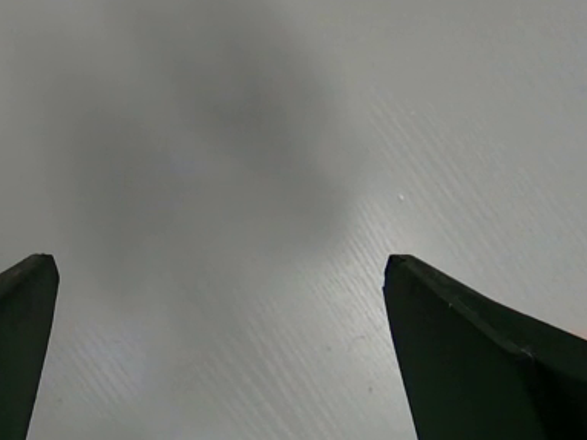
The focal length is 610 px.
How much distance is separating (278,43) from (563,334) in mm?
239

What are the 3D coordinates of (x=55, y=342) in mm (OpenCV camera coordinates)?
(-129, 67, 320)

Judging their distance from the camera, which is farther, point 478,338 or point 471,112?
point 471,112

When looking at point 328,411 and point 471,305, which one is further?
point 328,411

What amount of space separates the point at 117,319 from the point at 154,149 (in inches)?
3.68

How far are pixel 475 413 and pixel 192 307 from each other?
0.23m

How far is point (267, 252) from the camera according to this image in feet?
1.04

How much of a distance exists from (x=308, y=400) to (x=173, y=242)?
11.0cm

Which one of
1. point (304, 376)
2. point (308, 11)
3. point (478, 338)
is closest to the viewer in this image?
point (478, 338)

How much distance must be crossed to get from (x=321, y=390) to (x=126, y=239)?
0.13 meters

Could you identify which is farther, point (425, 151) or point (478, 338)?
point (425, 151)

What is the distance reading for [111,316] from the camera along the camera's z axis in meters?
0.32

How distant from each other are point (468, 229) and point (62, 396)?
23.4cm

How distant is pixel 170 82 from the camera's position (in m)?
0.31

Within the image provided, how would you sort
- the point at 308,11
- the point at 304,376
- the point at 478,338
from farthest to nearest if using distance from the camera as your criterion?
the point at 304,376 → the point at 308,11 → the point at 478,338

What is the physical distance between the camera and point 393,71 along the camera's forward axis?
1.014 feet

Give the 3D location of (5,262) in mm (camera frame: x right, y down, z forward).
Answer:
(-156, 24, 314)

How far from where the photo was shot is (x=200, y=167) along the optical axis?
31.2 cm

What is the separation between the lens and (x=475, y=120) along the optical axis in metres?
0.31

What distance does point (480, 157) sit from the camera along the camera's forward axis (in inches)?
12.42

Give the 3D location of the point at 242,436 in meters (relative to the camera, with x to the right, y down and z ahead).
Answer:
(-0.028, 0.115, 0.329)

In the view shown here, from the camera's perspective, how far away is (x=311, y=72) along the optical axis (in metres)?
0.31

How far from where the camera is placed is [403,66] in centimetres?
30.9
